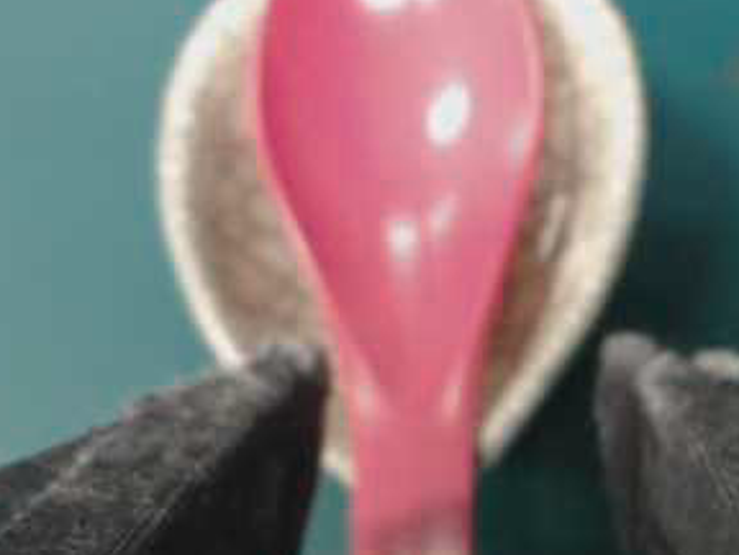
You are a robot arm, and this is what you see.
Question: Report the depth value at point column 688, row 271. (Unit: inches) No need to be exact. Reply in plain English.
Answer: I'd estimate 9 inches.

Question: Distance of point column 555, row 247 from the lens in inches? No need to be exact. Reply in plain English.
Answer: Roughly 8 inches.

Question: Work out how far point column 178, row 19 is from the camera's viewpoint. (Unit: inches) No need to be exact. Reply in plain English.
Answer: About 11 inches from the camera.

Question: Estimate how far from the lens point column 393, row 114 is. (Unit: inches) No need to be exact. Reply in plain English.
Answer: It's roughly 8 inches from the lens.

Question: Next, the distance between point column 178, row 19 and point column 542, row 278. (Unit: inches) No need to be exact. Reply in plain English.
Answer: The distance is about 4 inches.

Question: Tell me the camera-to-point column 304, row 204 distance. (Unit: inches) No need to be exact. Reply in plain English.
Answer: Approximately 8 inches.

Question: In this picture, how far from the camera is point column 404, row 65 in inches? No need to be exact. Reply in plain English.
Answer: It's 8 inches away.

